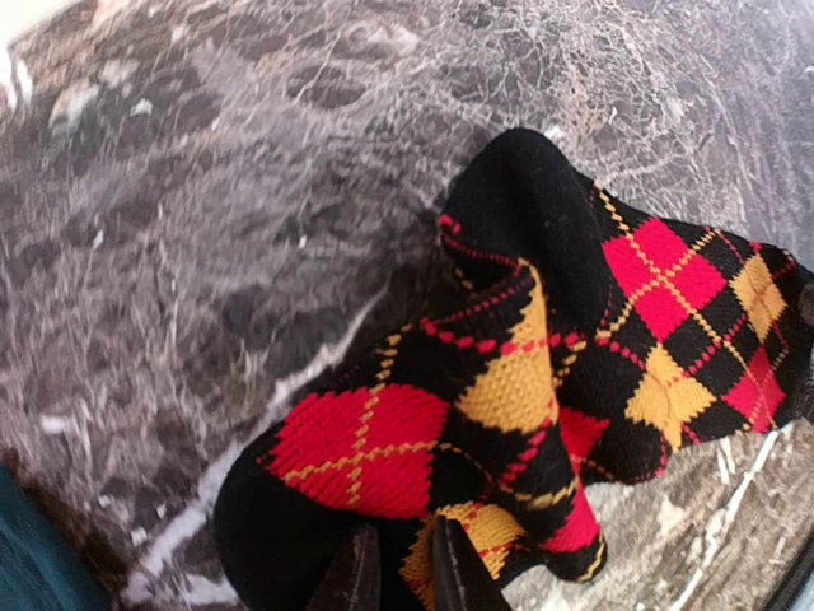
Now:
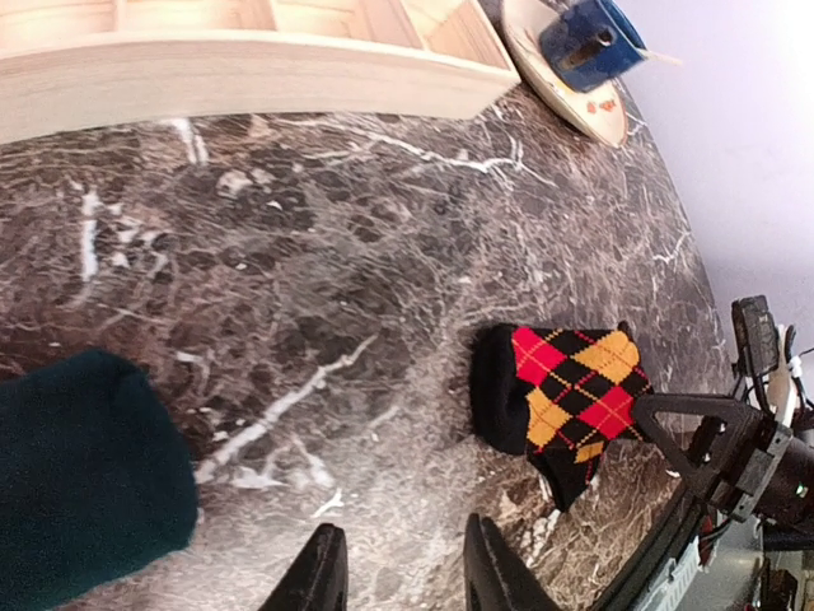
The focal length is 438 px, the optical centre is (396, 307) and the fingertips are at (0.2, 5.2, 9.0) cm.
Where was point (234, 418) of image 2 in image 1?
[151, 505]
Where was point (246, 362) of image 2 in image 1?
[140, 409]
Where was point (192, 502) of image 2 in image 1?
out of view
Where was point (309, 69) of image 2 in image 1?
out of view
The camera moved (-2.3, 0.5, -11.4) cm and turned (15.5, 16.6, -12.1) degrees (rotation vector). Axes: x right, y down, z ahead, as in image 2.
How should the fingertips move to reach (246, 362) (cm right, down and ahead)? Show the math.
Match in image 1: (140, 409)
Lens distortion: large, but it has little effect on this depth
Corrected for the turn = (140, 409) rotated by (-15.5, -16.6, 12.1) degrees = (-158, 498)
Parallax in x = -158 - 246 = -404 px
Pixels from centre = -158 - 396 = -554 px
Depth = (focal length * move right - pixels from centre * move ahead) / parallax = (438 * (-2.3) - (-554) * (-11.4)) / (-404) = (-1007.4 - 6315.6) / (-404) = -7323 / (-404) = 18.1 cm
Right of the camera ~ -6.5 cm
Down from the camera ~ 2.4 cm
From the fingertips = (right, down, depth) - fingertips = (-6.5, 2.4, 18.1) - (0.2, 5.2, 9.0) = (-6.7, -2.8, 9.1) cm
Between the fingers? no
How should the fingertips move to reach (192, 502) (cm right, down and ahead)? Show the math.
Match in image 1: out of view, so can't triangulate
Depth by eye ~ 13.7 cm
Right of the camera ~ -7.4 cm
Down from the camera ~ 7.1 cm
From the fingertips = (right, down, depth) - fingertips = (-7.4, 7.1, 13.7) - (0.2, 5.2, 9.0) = (-7.6, 1.9, 4.7) cm
Between the fingers? no
